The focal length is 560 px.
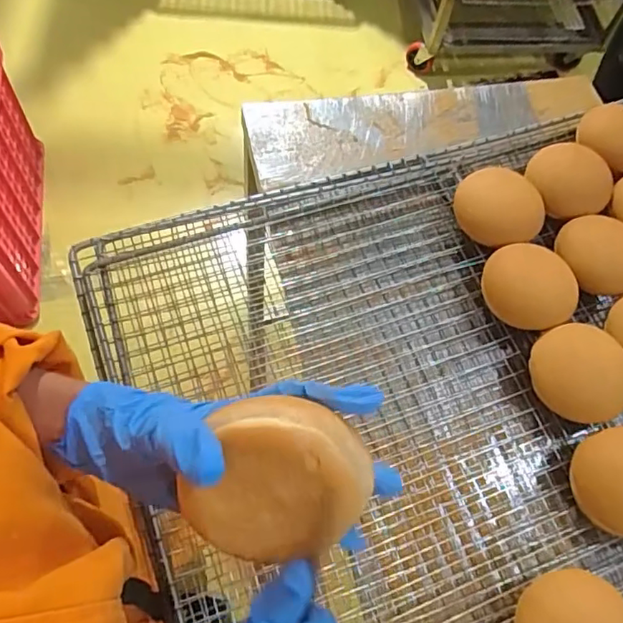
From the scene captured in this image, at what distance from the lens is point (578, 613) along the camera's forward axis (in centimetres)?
45.2

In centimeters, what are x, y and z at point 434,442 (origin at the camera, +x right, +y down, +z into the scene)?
(12.1, 12.9, 55.9)

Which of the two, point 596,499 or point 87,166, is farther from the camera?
point 87,166

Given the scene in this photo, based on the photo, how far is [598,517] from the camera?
0.513 metres

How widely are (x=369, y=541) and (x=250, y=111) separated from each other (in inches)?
21.21

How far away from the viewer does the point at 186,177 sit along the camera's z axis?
5.708ft

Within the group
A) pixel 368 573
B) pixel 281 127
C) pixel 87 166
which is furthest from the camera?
pixel 87 166

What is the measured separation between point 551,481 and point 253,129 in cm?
53.3

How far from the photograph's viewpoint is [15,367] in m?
0.340

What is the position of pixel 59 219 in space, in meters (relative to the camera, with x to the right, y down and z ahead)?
(-0.729, -0.266, 1.631)

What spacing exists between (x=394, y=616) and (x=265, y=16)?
219.9 centimetres

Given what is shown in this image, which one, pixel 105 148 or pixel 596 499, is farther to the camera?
pixel 105 148

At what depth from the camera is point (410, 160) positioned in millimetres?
704

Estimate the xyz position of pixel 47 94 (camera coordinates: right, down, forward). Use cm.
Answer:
(-85.3, -70.0, 182.6)

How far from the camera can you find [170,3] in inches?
83.89

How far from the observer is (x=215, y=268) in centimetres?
61.1

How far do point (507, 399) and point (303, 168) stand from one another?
14.13 inches

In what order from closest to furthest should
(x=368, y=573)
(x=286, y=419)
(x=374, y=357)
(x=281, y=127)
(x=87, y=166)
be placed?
1. (x=286, y=419)
2. (x=368, y=573)
3. (x=374, y=357)
4. (x=281, y=127)
5. (x=87, y=166)

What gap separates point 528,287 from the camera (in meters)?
0.597

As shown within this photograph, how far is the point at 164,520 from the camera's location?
504 millimetres

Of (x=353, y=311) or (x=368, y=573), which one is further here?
(x=353, y=311)

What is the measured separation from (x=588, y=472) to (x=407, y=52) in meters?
1.789

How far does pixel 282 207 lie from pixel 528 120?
0.369 m
